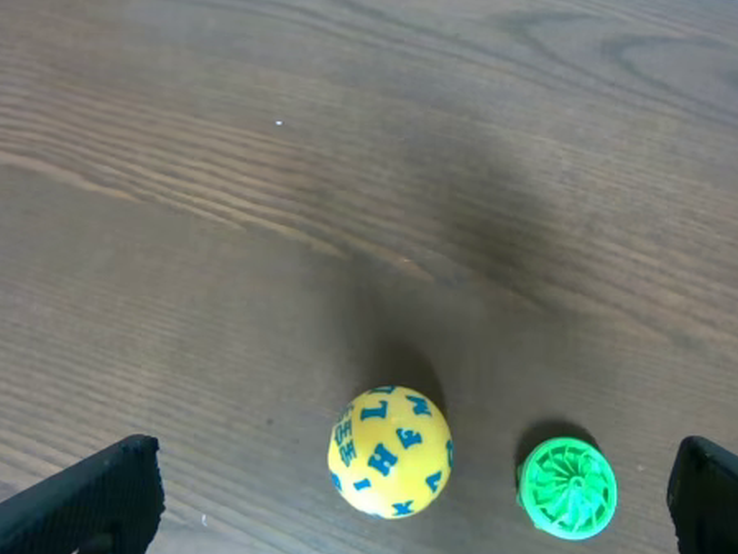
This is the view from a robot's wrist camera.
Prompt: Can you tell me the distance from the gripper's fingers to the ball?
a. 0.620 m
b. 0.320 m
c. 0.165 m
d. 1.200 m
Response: c

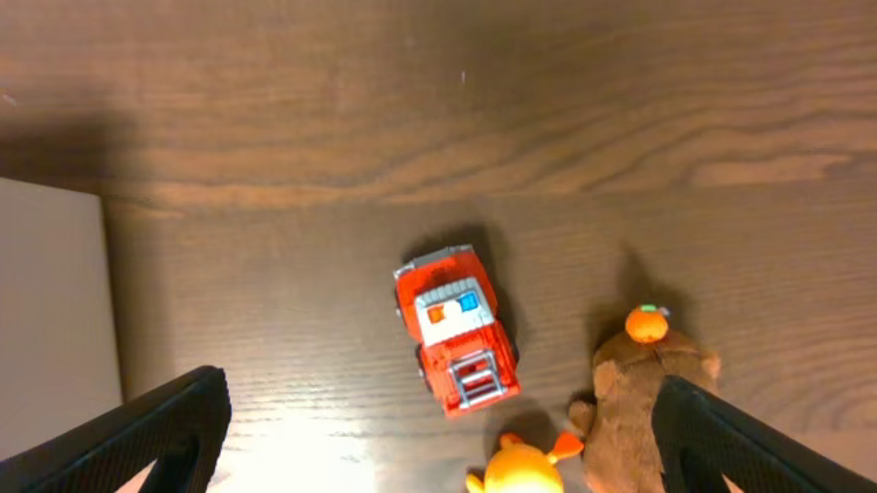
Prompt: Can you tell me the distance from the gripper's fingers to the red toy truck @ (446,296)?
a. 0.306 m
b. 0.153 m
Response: b

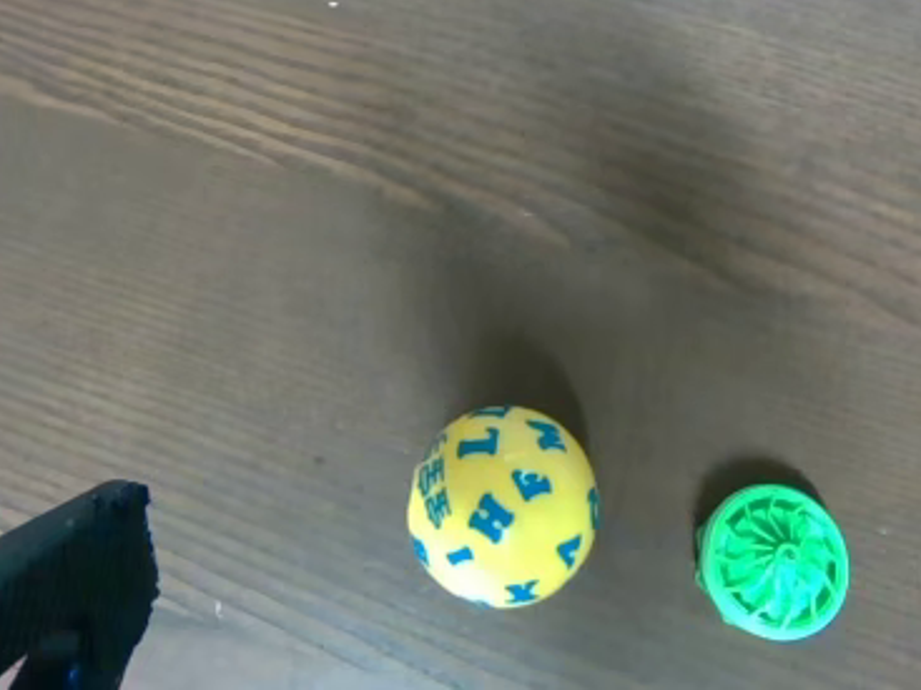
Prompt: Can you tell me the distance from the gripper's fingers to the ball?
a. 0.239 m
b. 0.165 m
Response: b

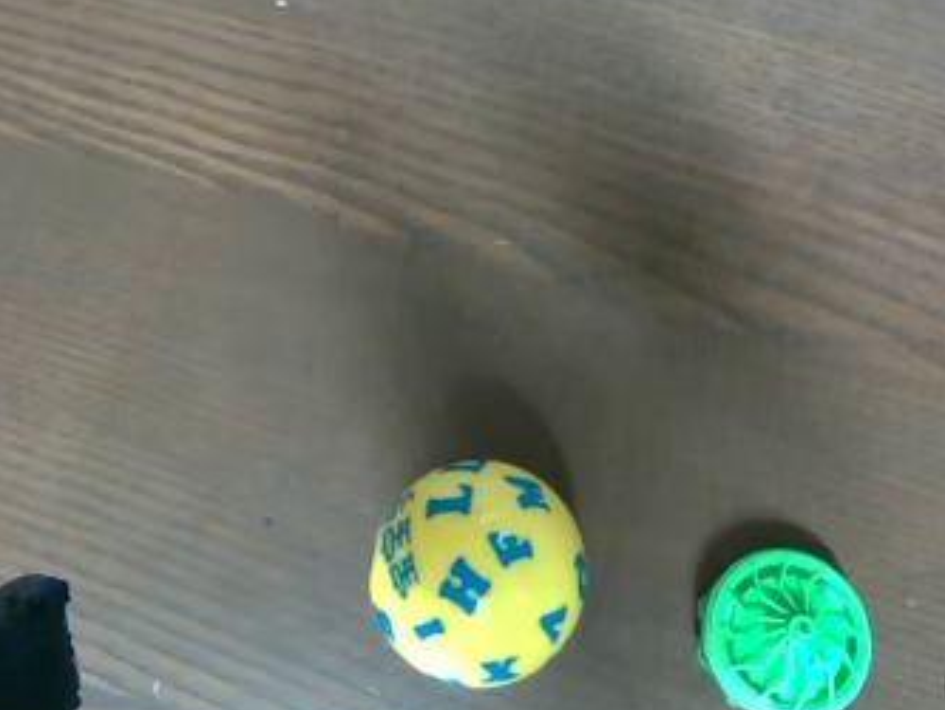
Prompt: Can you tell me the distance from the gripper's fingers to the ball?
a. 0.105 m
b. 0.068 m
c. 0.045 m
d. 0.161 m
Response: d

